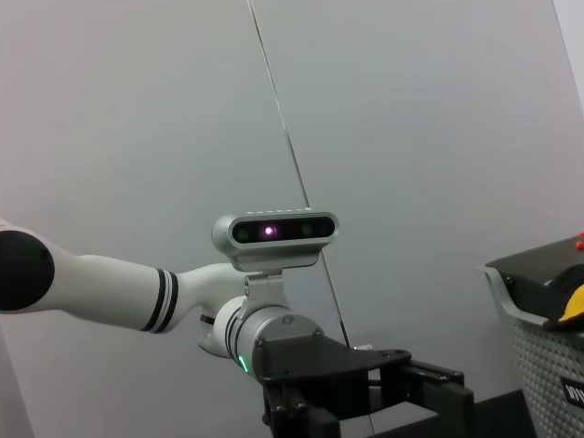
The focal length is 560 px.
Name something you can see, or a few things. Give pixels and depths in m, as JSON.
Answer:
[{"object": "towel", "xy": [574, 305], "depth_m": 0.396}]

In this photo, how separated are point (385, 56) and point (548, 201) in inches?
11.45

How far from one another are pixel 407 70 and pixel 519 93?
15.6 cm

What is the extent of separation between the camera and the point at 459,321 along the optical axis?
73.7 cm

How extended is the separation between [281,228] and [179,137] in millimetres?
350

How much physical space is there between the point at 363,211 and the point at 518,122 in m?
0.241

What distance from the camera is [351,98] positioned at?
0.724 meters

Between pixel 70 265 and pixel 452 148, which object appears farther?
pixel 452 148

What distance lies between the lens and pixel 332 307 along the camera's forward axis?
0.723m

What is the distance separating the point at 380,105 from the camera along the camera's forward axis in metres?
0.729

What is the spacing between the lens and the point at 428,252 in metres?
0.735

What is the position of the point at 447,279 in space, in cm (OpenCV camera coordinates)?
(20.4, 7.9, 73.7)

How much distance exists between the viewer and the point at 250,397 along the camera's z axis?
70.8cm

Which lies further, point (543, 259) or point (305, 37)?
point (305, 37)

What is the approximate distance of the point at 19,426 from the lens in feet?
2.200

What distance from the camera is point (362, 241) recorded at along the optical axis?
28.61 inches

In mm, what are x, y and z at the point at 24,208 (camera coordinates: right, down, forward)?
(-316, -12, 677)

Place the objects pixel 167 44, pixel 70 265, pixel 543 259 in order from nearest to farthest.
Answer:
pixel 70 265, pixel 543 259, pixel 167 44
